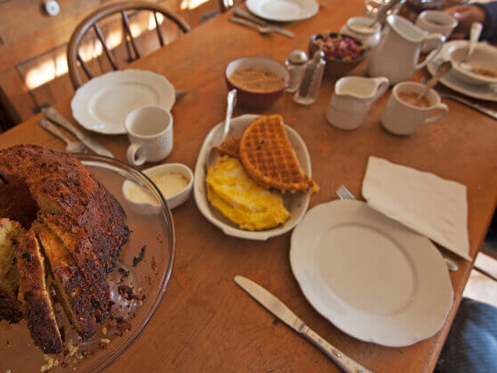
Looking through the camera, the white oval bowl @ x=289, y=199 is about 57 cm away.
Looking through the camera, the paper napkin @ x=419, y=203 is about 59 cm away.
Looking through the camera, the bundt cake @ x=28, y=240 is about 33 cm away.
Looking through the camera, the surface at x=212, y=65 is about 84 cm away.
